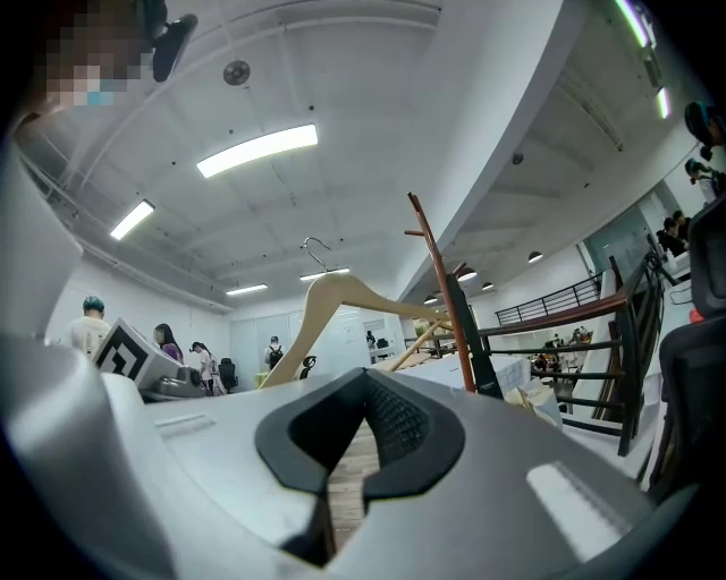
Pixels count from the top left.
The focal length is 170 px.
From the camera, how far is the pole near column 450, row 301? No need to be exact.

~0.5 meters.

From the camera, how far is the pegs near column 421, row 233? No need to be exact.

~0.7 meters.

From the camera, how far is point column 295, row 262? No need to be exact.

~4.4 meters.

